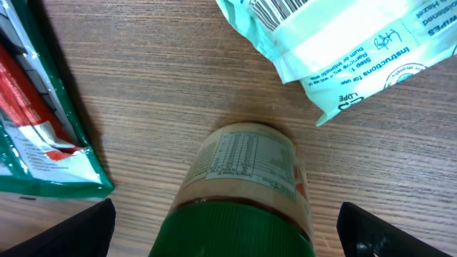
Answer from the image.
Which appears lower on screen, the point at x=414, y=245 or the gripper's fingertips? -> the point at x=414, y=245
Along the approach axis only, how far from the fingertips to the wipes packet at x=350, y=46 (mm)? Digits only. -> 9
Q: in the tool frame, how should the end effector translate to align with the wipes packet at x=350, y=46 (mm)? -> 41 right, 64 up
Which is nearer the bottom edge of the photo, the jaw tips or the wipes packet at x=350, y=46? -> the jaw tips
